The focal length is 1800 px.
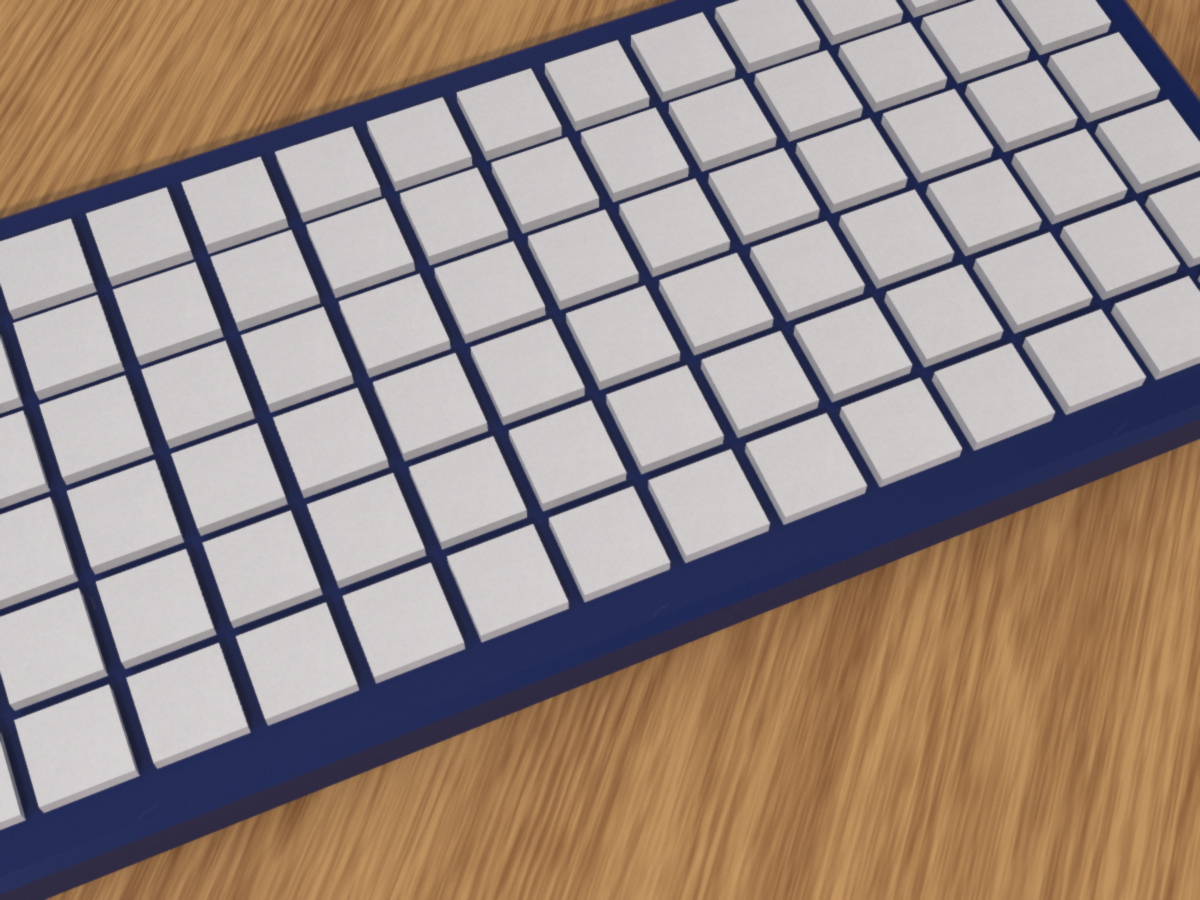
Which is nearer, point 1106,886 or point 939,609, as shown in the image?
point 1106,886

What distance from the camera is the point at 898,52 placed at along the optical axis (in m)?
0.36

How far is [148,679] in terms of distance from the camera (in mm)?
299

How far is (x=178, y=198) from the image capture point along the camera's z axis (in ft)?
1.15

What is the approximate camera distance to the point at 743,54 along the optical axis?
0.36 m

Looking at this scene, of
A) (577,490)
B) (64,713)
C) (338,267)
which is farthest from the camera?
(338,267)

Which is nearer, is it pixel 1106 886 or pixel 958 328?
pixel 1106 886

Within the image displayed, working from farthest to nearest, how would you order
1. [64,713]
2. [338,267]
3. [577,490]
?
[338,267], [577,490], [64,713]

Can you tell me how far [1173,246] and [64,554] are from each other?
0.21m

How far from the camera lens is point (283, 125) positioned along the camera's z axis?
0.38m

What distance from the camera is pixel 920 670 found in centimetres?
31.8

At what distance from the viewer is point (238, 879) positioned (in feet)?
0.98

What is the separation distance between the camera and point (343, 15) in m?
0.39

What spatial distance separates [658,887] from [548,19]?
19.1cm

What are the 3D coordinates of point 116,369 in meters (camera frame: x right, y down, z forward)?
(-0.089, -0.015, 0.330)

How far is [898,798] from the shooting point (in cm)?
30.7

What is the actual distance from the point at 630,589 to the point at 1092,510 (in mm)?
90

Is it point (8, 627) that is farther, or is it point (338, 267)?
point (338, 267)

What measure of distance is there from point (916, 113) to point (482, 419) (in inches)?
4.30

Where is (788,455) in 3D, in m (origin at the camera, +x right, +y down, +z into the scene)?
(0.034, 0.001, 0.320)

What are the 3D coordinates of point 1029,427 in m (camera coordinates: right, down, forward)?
(0.078, -0.004, 0.325)

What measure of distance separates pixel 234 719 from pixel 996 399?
5.72 inches

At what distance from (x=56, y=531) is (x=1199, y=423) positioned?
0.21m
